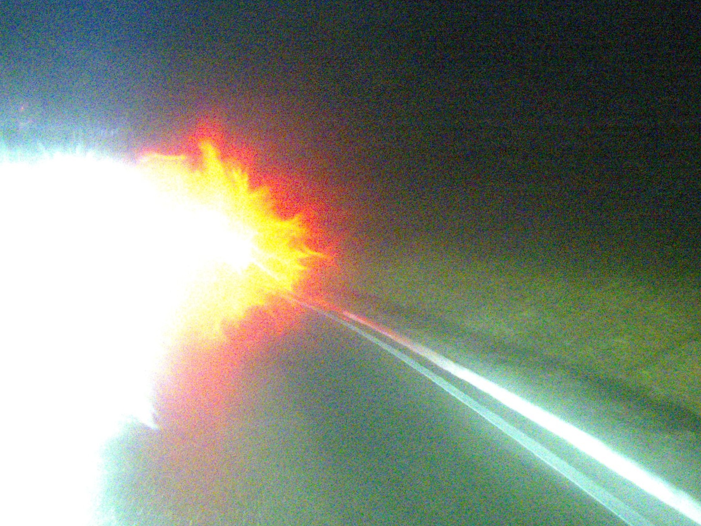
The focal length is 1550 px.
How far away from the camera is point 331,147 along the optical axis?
64.8 metres

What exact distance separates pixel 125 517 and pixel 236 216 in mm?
30922

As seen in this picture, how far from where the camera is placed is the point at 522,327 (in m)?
20.6

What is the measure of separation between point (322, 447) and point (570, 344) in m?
7.31

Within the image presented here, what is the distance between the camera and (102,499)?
29.2 feet

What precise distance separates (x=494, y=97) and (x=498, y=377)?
27749 millimetres

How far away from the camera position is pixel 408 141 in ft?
158

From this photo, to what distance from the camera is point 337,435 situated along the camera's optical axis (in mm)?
11616

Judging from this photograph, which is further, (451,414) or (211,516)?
(451,414)

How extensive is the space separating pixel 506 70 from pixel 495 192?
2.90m

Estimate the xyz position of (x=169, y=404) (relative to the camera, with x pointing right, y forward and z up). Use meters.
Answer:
(-1.59, 13.56, -1.23)

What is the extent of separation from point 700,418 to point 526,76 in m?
24.0

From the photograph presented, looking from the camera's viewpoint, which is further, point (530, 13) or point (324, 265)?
point (324, 265)

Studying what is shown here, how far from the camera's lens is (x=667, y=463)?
947cm

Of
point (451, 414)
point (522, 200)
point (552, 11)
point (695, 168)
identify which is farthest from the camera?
point (522, 200)

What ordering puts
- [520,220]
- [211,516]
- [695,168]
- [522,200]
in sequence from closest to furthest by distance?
[211,516] < [695,168] < [520,220] < [522,200]

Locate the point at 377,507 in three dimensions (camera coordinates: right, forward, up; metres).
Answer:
(0.15, 8.74, -1.37)

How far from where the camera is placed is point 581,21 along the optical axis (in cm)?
2946

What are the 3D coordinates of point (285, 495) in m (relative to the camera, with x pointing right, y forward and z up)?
(-0.38, 9.15, -1.37)

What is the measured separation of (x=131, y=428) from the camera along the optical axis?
11908 mm

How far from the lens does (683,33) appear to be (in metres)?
23.4

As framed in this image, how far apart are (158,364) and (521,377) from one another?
478 cm

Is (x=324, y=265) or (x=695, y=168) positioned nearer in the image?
(x=695, y=168)
